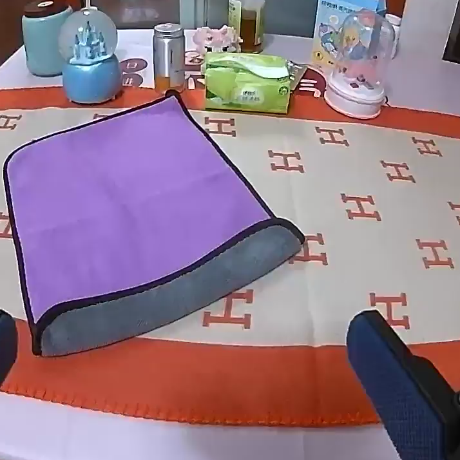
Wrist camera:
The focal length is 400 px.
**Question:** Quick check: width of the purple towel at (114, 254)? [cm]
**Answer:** 29.2 cm

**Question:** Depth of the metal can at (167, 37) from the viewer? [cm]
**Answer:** 59.8 cm

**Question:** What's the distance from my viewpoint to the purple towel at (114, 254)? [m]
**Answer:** 0.425 m

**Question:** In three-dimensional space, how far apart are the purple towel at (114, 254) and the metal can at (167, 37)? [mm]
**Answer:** 368 mm

